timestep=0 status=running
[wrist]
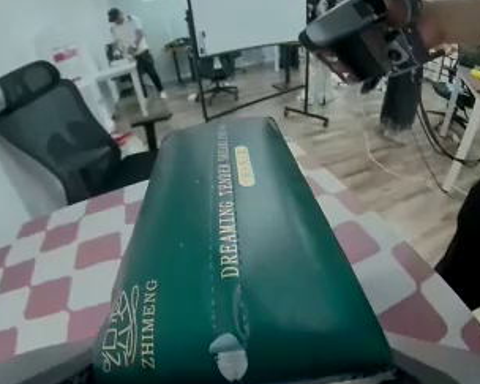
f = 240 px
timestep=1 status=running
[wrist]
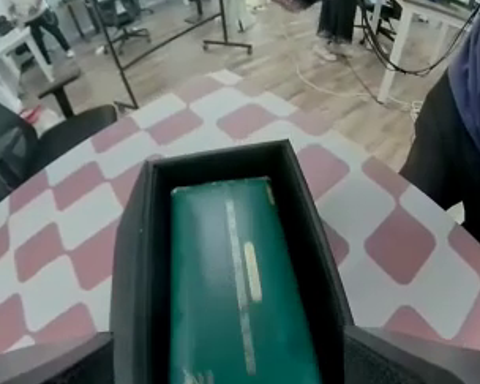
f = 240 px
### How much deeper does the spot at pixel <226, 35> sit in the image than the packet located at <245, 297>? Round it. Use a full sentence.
The additional distance from the camera to the spot at pixel <226, 35>, beyond the packet located at <245, 297>, is 2.0 m.

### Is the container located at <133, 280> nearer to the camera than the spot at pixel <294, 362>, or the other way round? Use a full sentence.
Between the spot at pixel <294, 362> and the container located at <133, 280>, the one closer to the camera is the spot at pixel <294, 362>.

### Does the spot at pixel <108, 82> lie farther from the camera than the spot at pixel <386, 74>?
Yes

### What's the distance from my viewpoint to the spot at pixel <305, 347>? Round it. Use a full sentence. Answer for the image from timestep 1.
Measured from the camera, the spot at pixel <305, 347> is 0.1 m away.

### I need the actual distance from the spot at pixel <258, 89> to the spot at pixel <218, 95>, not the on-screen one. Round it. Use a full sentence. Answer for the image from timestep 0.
The direct distance between the spot at pixel <258, 89> and the spot at pixel <218, 95> works out to 0.6 m.

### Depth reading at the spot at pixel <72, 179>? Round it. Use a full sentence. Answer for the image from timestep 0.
The distance between the lens and the spot at pixel <72, 179> is 0.9 m.

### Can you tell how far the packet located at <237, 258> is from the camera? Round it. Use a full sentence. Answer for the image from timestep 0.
The z-distance from the camera to the packet located at <237, 258> is 0.1 m.

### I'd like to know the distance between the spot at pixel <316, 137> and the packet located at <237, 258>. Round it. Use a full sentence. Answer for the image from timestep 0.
The real-world distance between the spot at pixel <316, 137> and the packet located at <237, 258> is approximately 2.3 m.

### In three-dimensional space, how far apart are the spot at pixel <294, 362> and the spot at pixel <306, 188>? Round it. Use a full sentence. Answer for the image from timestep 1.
The actual distance between the spot at pixel <294, 362> and the spot at pixel <306, 188> is close to 0.1 m.

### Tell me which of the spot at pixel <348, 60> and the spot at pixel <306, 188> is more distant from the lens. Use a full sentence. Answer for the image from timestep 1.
Between the spot at pixel <348, 60> and the spot at pixel <306, 188>, the greater distance from the camera belongs to the spot at pixel <348, 60>.

